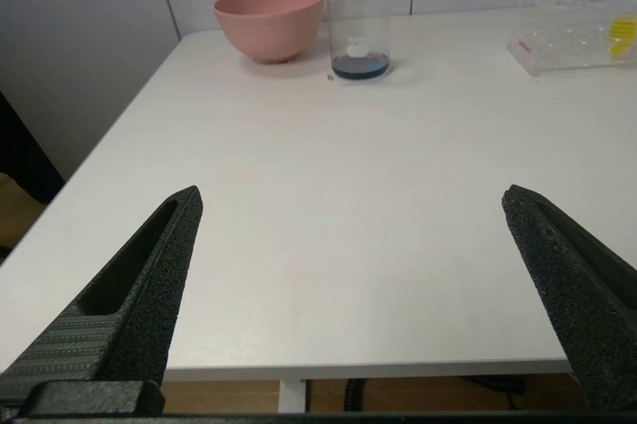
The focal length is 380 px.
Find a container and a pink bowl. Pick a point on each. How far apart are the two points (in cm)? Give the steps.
Container: at (353, 45), depth: about 44.5 cm
Pink bowl: at (269, 27), depth: about 46.3 cm
Offset across the image: about 10.5 cm
Depth offset = 46.3 - 44.5 = 1.8 cm
Total distance = sqrt(offset across the image^2 + depth offset^2) = sqrt(10.5^2 + 1.8^2) = 10.7 cm
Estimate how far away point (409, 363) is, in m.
0.220
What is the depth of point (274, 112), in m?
0.430
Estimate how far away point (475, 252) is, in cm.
27.1
